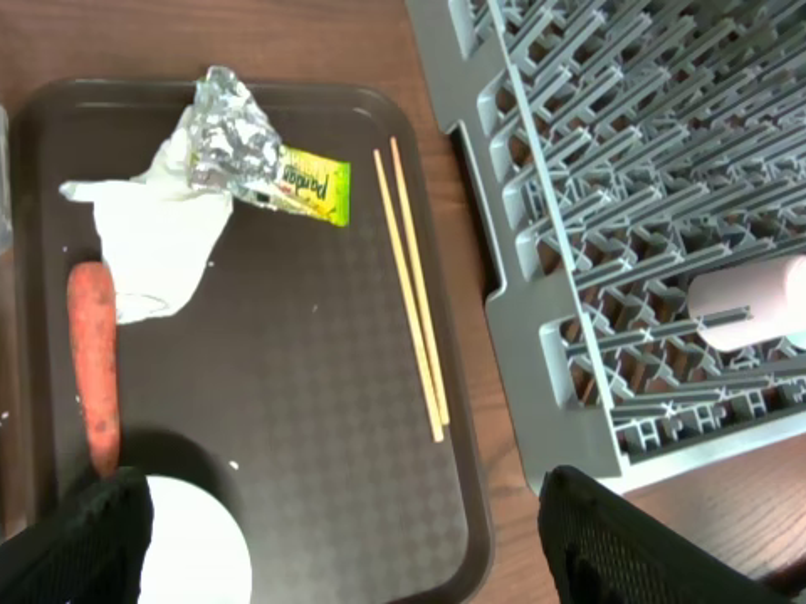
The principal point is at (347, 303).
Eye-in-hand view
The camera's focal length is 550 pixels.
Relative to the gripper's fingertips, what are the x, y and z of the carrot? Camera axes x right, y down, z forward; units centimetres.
[-15.5, 0.2, 24.2]
